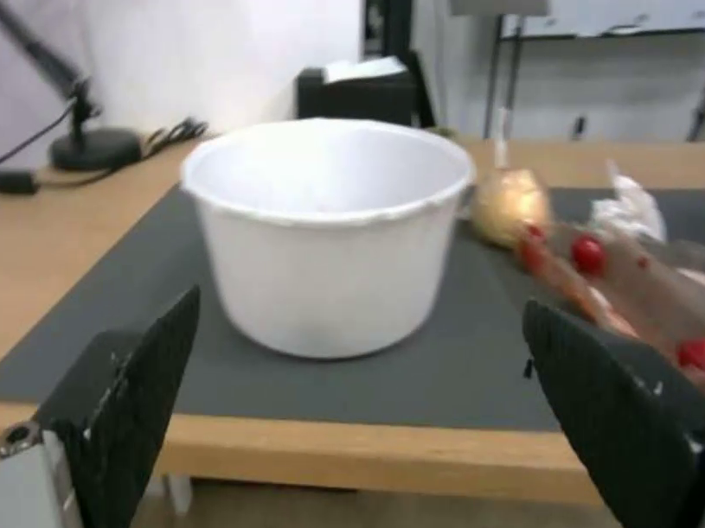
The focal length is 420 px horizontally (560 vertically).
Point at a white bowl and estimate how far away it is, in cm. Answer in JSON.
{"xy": [315, 225], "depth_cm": 26.0}
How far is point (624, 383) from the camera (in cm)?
8.5
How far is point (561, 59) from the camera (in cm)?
281.9
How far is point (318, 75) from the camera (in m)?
0.707
